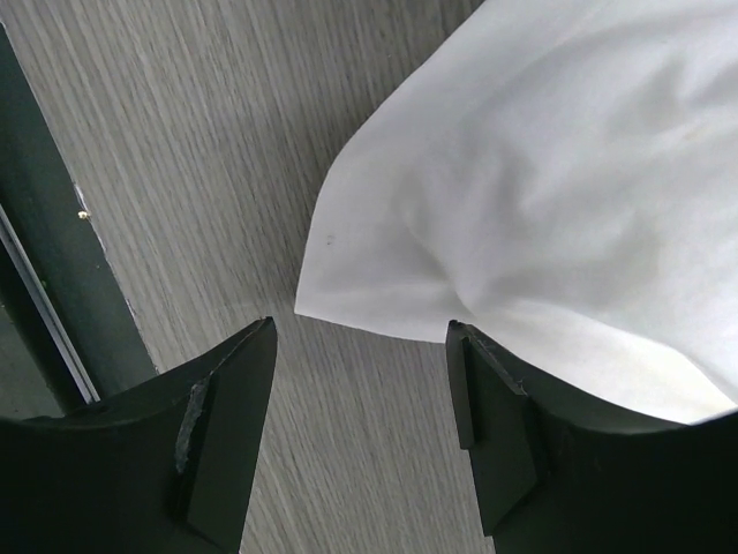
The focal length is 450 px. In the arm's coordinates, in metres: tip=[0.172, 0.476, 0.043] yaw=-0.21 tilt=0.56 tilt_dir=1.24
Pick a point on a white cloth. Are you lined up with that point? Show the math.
White cloth: pixel (539, 191)
Spot straight below the gripper: (359, 306)
Error right in the image ≈ 0.059 m
Error up in the image ≈ 0.044 m
Image right, in the arm's axes = (cos(yaw), sin(yaw)) = (cos(-0.21), sin(-0.21)) = (0.978, -0.208)
Image up, in the arm's axes = (-sin(yaw), cos(yaw)) = (0.208, 0.978)
Move = error right × image right + error up × image up = 0.059 × (0.978, -0.208) + 0.044 × (0.208, 0.978) = (0.067, 0.031) m
Goal = tip + move = (0.172, 0.476) + (0.067, 0.031) = (0.239, 0.507) m
Distance to move = √(0.067² + 0.031²) = 0.074 m
Lined up (within 0.02 m)? 0.074 ≥ 0.02, so no
